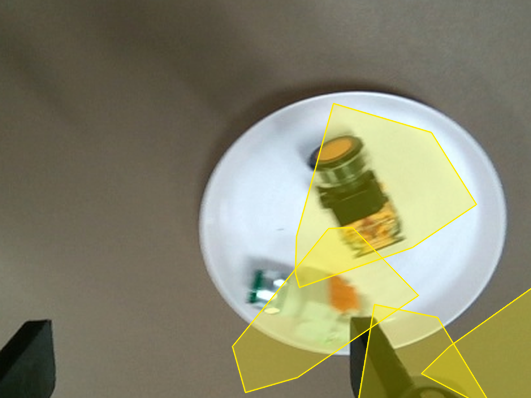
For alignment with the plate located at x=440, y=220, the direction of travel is right.
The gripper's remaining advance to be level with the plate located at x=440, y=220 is 0.149 m.
